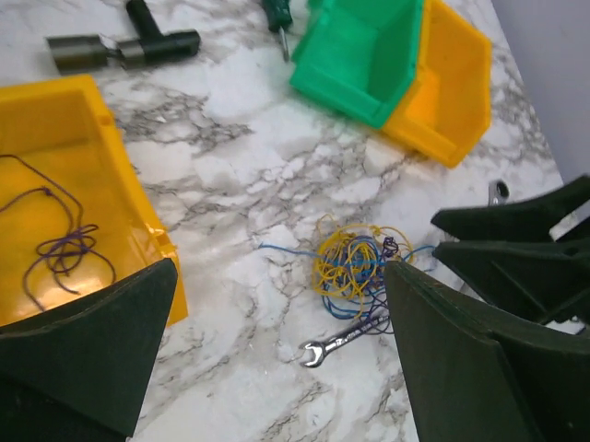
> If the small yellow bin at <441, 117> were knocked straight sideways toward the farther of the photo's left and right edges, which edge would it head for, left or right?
left
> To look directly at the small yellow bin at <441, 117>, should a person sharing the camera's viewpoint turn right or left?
right
